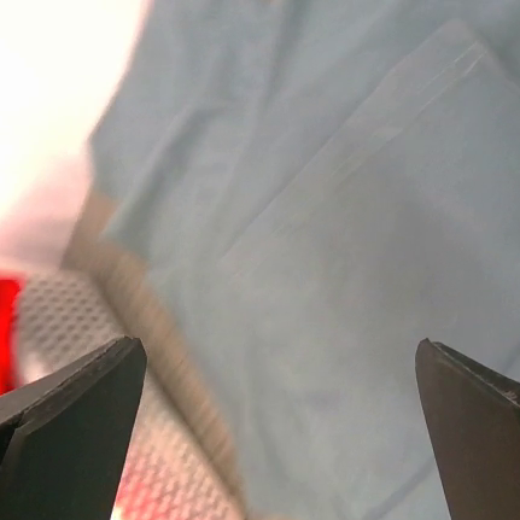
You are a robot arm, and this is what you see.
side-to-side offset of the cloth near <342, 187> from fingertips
33 millimeters to the right
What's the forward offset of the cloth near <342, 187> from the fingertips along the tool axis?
133 millimeters
